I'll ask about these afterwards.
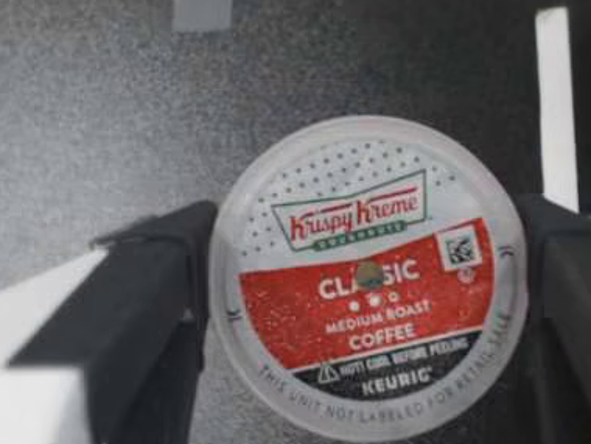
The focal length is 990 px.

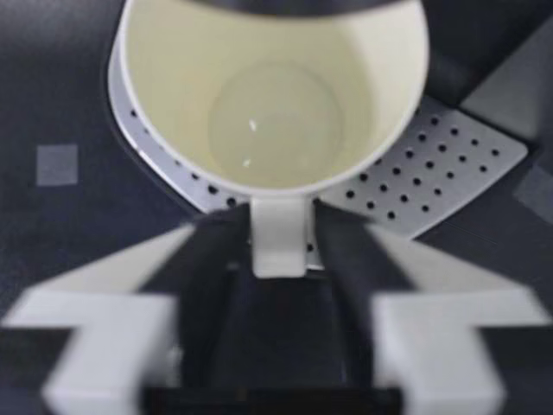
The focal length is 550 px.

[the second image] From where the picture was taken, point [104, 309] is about 0.06 metres away.
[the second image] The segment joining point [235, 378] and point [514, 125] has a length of 0.16 metres.
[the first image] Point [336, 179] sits 0.12 metres from the camera.
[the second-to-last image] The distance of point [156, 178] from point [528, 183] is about 0.11 metres.
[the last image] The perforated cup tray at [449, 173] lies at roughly 0.22 metres from the camera.
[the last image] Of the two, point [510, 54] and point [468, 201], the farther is point [468, 201].
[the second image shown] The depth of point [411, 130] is 0.23 metres.
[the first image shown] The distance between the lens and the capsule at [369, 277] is 0.12 metres.
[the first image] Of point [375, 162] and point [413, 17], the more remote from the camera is point [413, 17].
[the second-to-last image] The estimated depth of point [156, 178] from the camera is 0.30 metres.
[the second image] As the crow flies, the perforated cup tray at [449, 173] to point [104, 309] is 0.19 metres.
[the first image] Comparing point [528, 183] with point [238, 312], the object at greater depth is point [528, 183].
